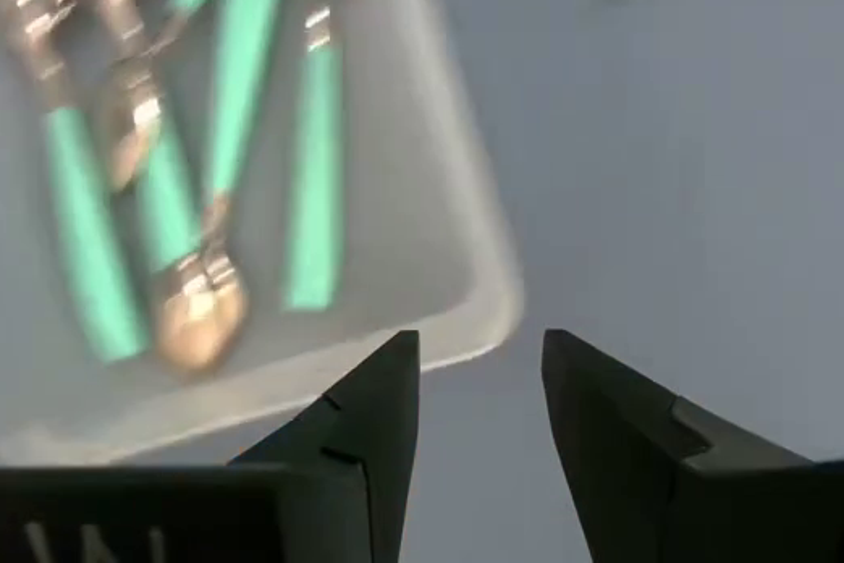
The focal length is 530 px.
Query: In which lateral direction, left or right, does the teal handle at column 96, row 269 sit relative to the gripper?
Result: Left, judging by the image.
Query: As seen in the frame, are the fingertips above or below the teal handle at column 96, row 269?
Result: The fingertips appear below the teal handle at column 96, row 269 in the frame.
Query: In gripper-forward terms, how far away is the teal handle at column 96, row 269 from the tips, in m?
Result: 0.112m forward.
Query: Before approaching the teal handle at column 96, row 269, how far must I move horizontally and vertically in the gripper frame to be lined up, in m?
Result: Shift 0.159m left and 0.022m down.
